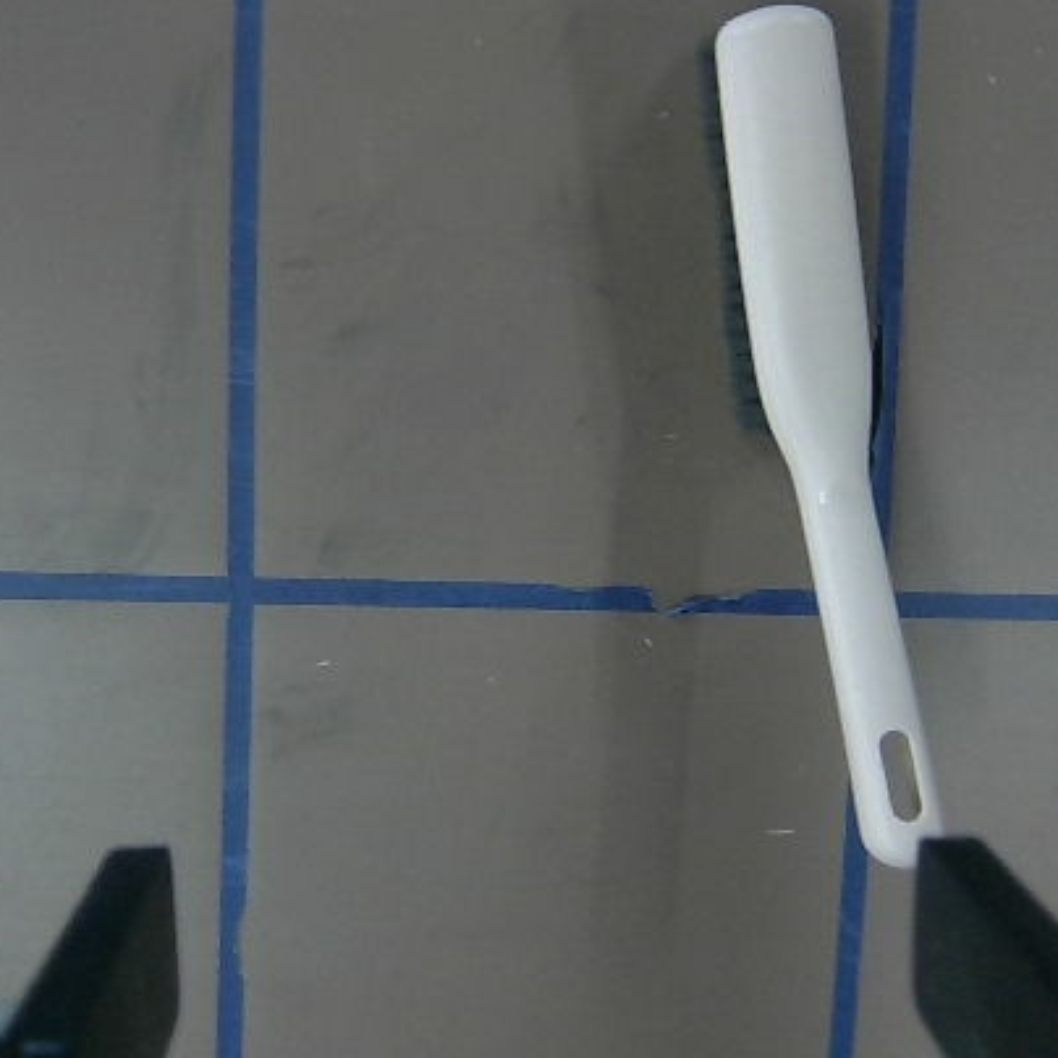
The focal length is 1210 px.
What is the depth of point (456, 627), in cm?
45.3
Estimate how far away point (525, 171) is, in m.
0.438
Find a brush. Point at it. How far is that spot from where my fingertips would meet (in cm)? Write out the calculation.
Where the fingertips would meet: at (540, 876), depth ≈ 16.0 cm
Brush: at (776, 51), depth ≈ 38.6 cm
Ahead = object depth − fingertip depth = 38.6 − 16.0 = 22.6 cm
Right of the fingertips ≈ 9.1 cm
Down from the fingertips ≈ -17.8 cm
Straight-line distance = √(ahead² + right² + down²) = √(22.6² + 9.1² + (-17.8)²) = 30.2 cm
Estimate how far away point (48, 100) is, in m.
0.427
